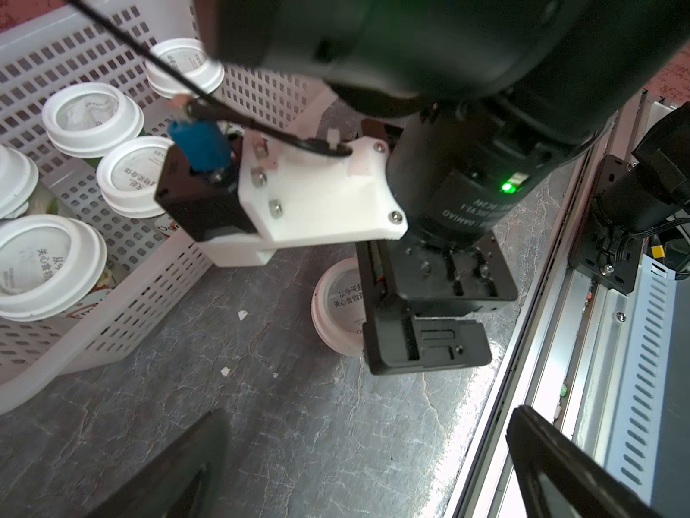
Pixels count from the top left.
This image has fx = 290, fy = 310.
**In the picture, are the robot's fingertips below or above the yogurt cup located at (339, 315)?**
below

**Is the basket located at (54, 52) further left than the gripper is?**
yes

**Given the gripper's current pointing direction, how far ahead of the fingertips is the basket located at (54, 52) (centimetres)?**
26.6 centimetres

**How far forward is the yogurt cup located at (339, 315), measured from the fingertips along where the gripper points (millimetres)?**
112 millimetres

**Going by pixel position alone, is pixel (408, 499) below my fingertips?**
yes

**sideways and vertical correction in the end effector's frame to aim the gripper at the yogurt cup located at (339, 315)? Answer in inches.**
left by 0.9 inches, down by 1.8 inches

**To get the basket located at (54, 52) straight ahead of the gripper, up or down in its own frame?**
up

